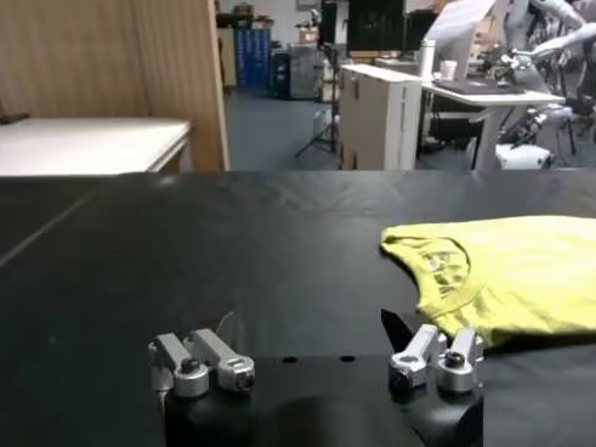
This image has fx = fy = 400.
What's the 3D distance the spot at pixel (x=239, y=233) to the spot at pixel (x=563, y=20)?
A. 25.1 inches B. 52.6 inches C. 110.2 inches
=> C.
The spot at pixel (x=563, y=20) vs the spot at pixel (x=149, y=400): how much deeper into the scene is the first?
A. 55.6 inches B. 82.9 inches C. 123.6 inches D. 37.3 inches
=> B.
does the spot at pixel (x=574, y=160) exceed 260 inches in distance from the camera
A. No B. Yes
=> A.
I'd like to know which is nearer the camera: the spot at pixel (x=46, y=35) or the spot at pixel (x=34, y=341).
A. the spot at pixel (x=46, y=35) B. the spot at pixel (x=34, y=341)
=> B.
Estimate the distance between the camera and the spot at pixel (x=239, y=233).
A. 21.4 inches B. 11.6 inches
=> A.
